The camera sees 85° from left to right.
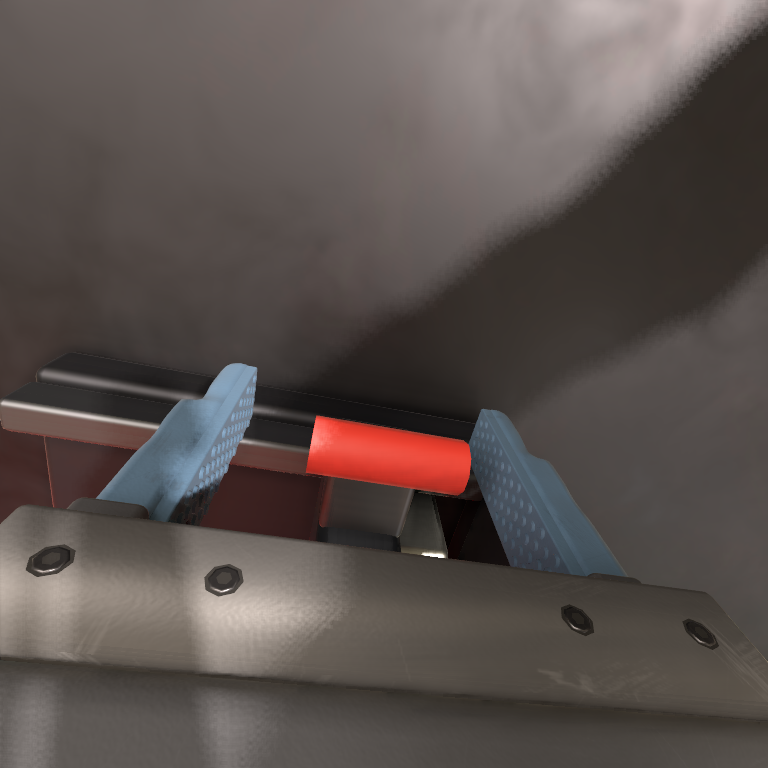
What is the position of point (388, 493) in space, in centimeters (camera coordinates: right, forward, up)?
(0.1, 13.8, -3.6)

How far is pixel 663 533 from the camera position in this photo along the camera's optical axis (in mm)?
270

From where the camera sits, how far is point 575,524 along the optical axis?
4.00 inches

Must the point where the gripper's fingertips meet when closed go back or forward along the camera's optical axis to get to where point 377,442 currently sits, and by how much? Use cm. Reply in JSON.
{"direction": "back", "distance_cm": 4.0}

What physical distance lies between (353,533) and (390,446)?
0.047 meters

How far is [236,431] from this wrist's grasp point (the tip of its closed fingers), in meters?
0.048

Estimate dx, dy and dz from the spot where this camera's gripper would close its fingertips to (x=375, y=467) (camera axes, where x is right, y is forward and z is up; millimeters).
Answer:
(4, -41, -12)

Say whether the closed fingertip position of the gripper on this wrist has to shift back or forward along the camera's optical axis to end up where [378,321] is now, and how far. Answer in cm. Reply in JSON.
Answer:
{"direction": "forward", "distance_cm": 4.8}

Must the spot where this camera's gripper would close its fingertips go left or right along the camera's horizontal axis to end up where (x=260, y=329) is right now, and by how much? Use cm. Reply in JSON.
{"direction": "left", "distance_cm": 5.3}

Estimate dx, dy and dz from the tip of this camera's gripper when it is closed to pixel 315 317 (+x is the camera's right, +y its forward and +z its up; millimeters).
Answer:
(-27, 46, 42)

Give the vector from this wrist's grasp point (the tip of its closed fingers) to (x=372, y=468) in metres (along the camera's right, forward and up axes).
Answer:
(0.003, -0.041, -0.013)

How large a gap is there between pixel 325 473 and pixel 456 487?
1.44 inches

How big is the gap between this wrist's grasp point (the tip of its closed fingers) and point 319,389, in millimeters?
68

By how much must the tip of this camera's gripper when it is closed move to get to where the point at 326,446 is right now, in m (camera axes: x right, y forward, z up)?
(-0.009, -0.043, -0.006)

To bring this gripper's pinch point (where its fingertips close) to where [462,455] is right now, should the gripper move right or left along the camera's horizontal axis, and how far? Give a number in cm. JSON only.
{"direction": "right", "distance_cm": 2.8}

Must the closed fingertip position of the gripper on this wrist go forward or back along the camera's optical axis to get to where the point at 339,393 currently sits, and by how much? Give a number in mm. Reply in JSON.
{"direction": "forward", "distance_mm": 64}

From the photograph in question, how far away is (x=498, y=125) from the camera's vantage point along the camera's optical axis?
0.168m

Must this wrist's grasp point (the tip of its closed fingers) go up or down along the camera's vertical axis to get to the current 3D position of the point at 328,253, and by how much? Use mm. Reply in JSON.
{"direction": "up", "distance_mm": 68}

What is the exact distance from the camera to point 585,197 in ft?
0.594
